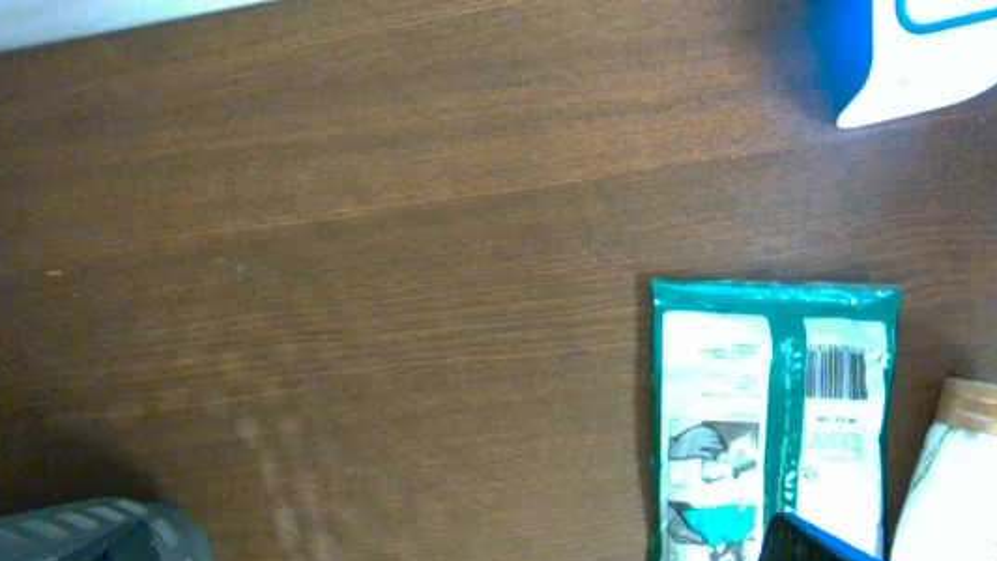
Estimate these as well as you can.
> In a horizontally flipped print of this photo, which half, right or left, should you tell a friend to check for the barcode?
Left.
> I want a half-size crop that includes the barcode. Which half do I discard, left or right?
Left.
